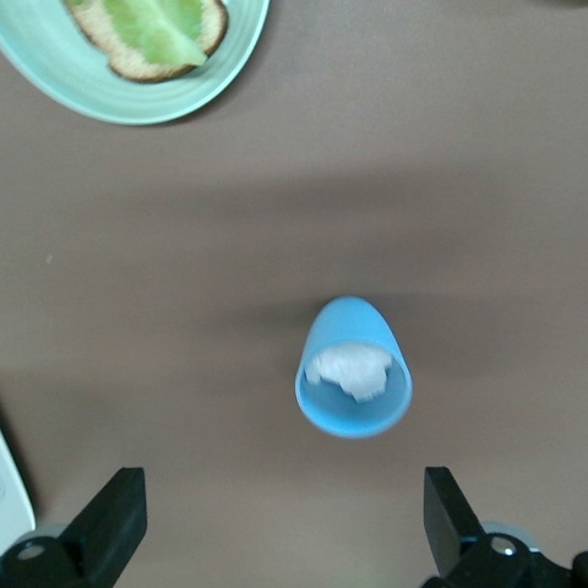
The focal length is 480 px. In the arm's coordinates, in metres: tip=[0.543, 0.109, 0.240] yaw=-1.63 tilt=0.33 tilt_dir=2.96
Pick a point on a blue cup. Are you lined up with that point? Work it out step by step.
Blue cup: at (349, 319)
Spot straight below the gripper: (315, 251)
Gap right in the picture ≈ 0.027 m
Gap up in the picture ≈ -0.035 m
Picture right, in the arm's axes = (cos(yaw), sin(yaw)) = (cos(-1.63), sin(-1.63)) = (-0.059, -0.998)
Picture up, in the arm's axes = (-sin(yaw), cos(yaw)) = (0.998, -0.059)
Move = gap right × picture right + gap up × picture up = 0.027 × (-0.059, -0.998) + (-0.035) × (0.998, -0.059) = (-0.037, -0.025) m
New position = tip + move = (0.543, 0.109) + (-0.037, -0.025) = (0.506, 0.084) m
Distance to move = √((-0.037)² + (-0.025)²) = 0.045 m
Lined up (within 0.02 m)? 0.045 ≥ 0.02, so no
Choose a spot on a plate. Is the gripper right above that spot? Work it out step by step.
Plate: at (36, 33)
Spot straight below the gripper: (315, 251)
Gap right in the picture ≈ -0.189 m
Gap up in the picture ≈ 0.164 m
Picture right, in the arm's axes = (cos(yaw), sin(yaw)) = (cos(-1.63), sin(-1.63)) = (-0.059, -0.998)
Picture up, in the arm's axes = (-sin(yaw), cos(yaw)) = (0.998, -0.059)
Move = gap right × picture right + gap up × picture up = -0.189 × (-0.059, -0.998) + 0.164 × (0.998, -0.059) = (0.175, 0.179) m
New position = tip + move = (0.543, 0.109) + (0.175, 0.179) = (0.718, 0.288) m
Distance to move = √(0.175² + 0.179²) = 0.250 m
Lined up (within 0.02 m)? 0.250 ≥ 0.02, so no
